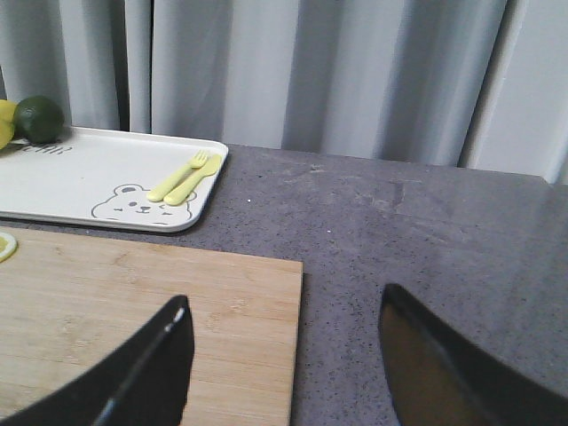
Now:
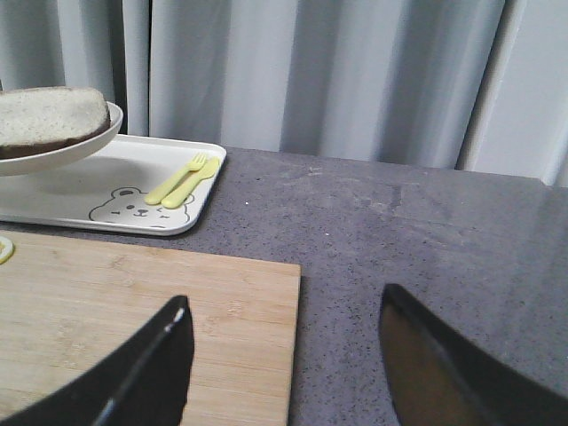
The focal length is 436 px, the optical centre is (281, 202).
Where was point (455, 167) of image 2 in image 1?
[457, 165]
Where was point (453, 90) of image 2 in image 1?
[455, 88]
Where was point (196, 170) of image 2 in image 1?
[198, 168]
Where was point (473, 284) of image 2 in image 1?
[475, 281]
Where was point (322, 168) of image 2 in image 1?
[324, 165]
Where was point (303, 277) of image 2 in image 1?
[306, 274]
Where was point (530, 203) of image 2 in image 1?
[532, 201]
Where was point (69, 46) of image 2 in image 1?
[71, 43]
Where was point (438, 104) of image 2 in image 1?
[441, 101]
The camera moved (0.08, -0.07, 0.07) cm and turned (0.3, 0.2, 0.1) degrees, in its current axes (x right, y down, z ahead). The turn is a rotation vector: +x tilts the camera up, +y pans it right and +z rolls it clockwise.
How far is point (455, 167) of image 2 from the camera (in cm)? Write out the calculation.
Same point in image 1: (457, 165)
Lens distortion: small
With the camera's turn undone = (457, 165) rotated by (-0.3, -0.2, -0.1) degrees = (455, 167)
Parallax in x = 455 - 455 = 0 px, too small to triangulate
Depth ≈ 75.2 cm
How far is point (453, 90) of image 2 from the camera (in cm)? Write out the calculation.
Same point in image 1: (455, 88)
Lens distortion: small
With the camera's turn undone = (455, 88) rotated by (-0.3, -0.2, -0.1) degrees = (453, 90)
Parallax in x = 453 - 453 = 0 px, too small to triangulate
Depth ≈ 69.8 cm
